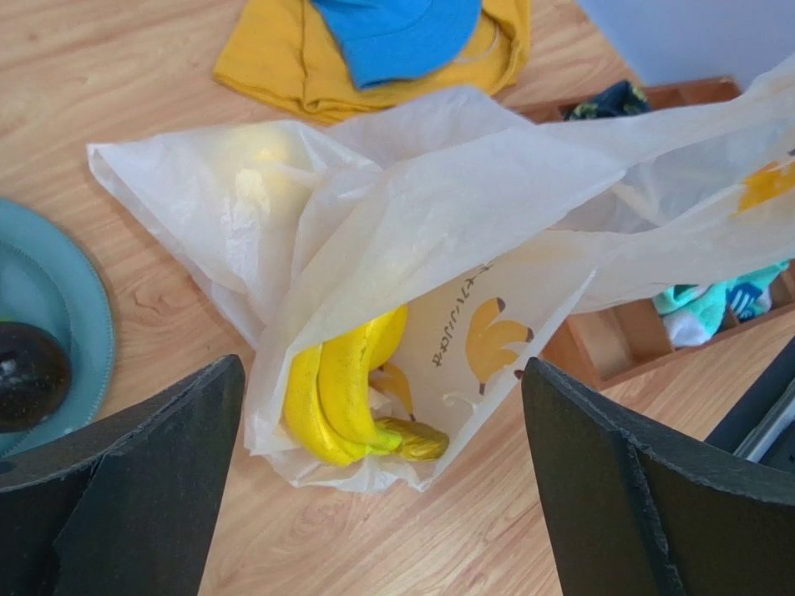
Input: Is the plastic bag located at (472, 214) within 1.4 in of the gripper's line of approach?
Output: no
Input: How far to the side of the end effector does the grey-blue plate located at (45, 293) lie?
Output: left: 9.1 in
Input: How should I move, left or right, to get my gripper in line with the dark round fruit located at (7, 372)?
Output: left
Input: How much approach distance remains between the fingertips and the grey-blue plate?
Output: 6.2 in
Input: how much further does the gripper need to advance to be level with the plastic bag
Output: 4.5 in
